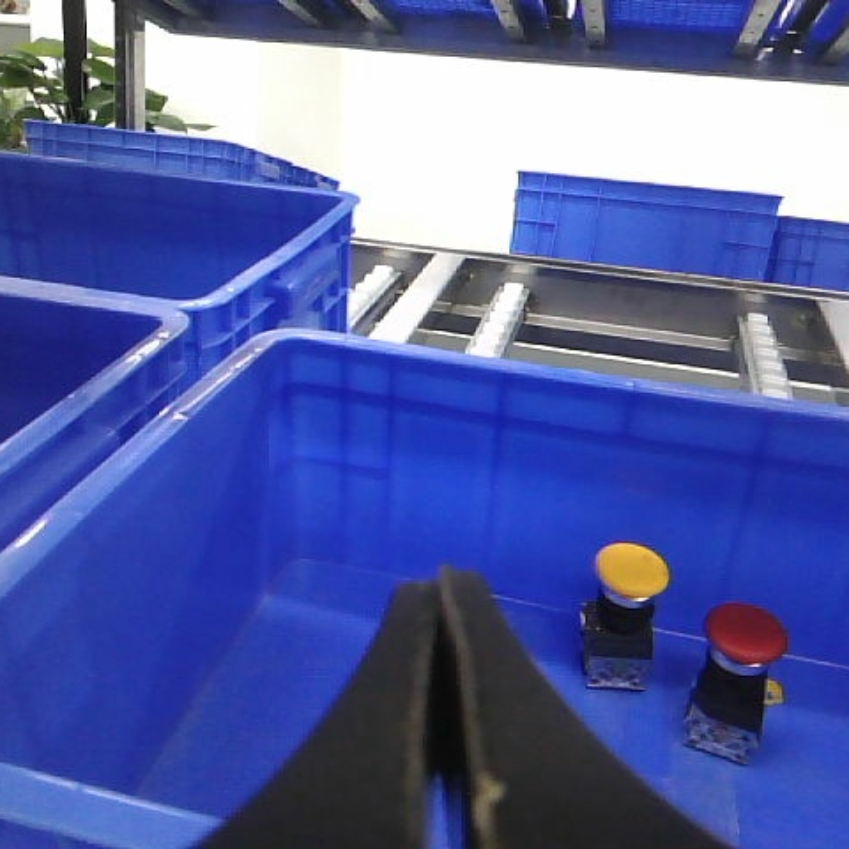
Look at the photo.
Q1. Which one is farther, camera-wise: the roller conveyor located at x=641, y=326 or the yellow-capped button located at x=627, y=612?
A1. The roller conveyor

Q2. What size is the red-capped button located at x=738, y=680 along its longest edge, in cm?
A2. 7.6 cm

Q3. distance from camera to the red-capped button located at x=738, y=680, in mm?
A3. 393 mm

